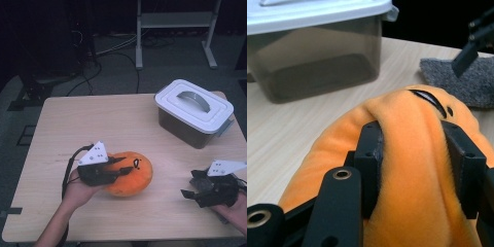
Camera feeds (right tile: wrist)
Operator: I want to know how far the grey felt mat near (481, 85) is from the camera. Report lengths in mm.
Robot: About 348 millimeters from the camera.
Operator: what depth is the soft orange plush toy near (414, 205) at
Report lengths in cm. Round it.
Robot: Roughly 8 centimeters.
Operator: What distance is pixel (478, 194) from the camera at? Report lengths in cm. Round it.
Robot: Depth: 7 centimeters.
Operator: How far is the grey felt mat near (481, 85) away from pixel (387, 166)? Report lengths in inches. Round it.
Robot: roughly 13 inches
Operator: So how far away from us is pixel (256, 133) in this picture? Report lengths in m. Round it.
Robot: 0.33 meters or so.
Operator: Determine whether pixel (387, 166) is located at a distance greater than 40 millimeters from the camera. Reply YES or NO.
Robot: YES
